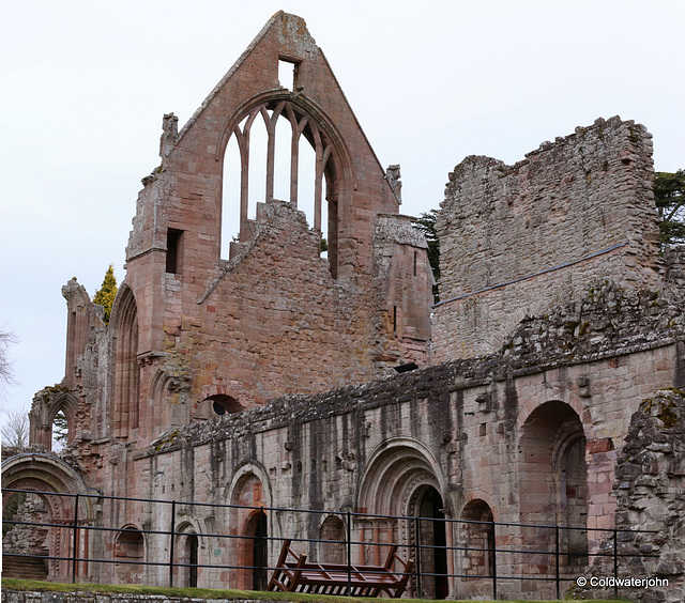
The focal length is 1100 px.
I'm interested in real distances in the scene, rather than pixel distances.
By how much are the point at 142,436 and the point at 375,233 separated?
8337 mm

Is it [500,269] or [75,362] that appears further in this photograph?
[75,362]

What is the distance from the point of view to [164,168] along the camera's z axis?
88.3 feet

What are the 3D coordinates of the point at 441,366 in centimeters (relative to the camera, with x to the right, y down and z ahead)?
(149, 97, 1647)

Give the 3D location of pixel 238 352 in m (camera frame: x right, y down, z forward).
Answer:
(-2.57, 1.25, 26.95)

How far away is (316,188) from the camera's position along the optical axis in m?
29.3

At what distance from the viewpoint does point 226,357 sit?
26781 mm

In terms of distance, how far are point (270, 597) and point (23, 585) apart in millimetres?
2317

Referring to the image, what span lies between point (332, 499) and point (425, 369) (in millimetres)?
3145

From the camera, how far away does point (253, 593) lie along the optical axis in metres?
10.1

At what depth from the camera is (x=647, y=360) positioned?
13.1 meters

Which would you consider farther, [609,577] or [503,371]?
[503,371]

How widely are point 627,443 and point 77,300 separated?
1189 inches

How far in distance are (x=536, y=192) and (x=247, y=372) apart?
8778 millimetres

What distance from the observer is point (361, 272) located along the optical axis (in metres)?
29.3

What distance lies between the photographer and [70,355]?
39438 millimetres

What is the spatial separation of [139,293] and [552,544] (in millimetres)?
14929

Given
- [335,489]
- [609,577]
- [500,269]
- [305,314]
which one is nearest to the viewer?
[609,577]

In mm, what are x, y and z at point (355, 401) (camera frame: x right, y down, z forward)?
(220, 1648, 18047)

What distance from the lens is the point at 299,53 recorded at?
29641 millimetres

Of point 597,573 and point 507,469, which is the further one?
point 507,469

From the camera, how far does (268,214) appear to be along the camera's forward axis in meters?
27.5

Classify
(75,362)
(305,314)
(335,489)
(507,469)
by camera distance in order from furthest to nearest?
(75,362) > (305,314) > (335,489) > (507,469)
